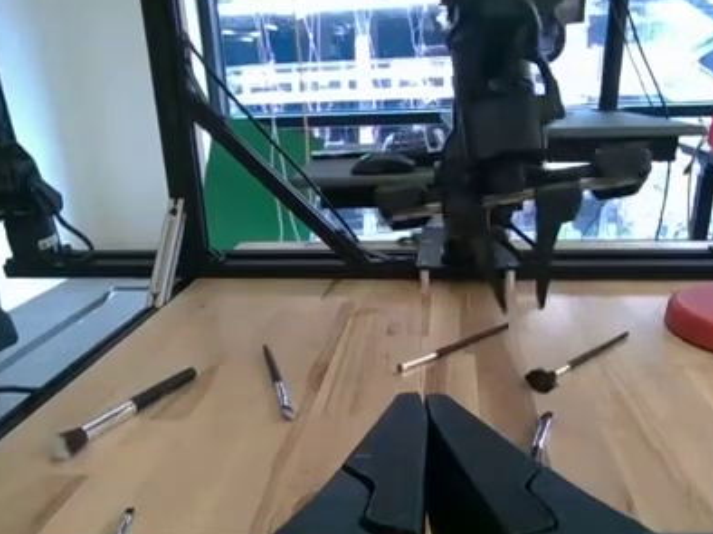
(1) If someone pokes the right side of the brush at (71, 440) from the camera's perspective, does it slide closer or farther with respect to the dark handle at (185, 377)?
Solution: farther
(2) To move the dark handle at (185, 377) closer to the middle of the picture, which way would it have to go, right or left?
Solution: right
